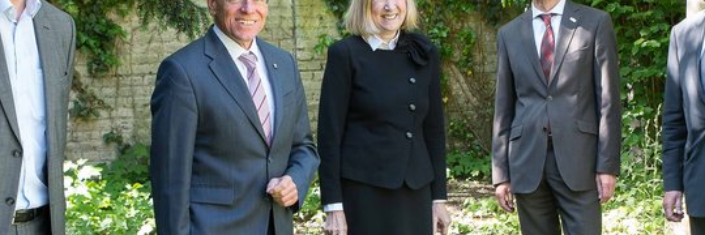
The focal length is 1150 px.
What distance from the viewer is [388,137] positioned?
4.24 m

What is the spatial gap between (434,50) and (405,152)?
45 cm

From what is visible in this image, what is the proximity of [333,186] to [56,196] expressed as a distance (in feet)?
4.31

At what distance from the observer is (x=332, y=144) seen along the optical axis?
13.8 ft

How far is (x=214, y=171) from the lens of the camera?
3.66 m

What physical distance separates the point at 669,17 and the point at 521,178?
18.0ft

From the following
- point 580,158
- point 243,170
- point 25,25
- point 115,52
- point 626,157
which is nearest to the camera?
point 25,25

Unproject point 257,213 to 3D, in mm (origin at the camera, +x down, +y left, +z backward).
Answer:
(308, 303, -3696)

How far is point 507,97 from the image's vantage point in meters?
4.94

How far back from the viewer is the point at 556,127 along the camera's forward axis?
4.68 metres

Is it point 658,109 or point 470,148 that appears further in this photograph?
point 470,148

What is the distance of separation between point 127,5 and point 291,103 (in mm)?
7739

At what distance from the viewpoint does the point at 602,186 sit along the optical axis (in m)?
4.71

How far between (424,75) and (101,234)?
152 inches

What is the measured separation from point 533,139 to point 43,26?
2278 mm

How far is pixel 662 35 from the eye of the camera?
9541 mm

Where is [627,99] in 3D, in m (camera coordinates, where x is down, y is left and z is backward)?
(-0.15, -2.33, -9.63)

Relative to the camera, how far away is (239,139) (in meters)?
3.67

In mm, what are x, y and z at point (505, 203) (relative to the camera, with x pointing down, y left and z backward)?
(369, -663, -4934)

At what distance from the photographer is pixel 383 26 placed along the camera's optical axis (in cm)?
426

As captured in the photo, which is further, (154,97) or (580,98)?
(580,98)

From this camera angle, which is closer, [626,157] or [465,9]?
[626,157]

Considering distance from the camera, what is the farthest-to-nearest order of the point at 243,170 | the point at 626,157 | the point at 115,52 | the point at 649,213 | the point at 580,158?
the point at 115,52
the point at 626,157
the point at 649,213
the point at 580,158
the point at 243,170
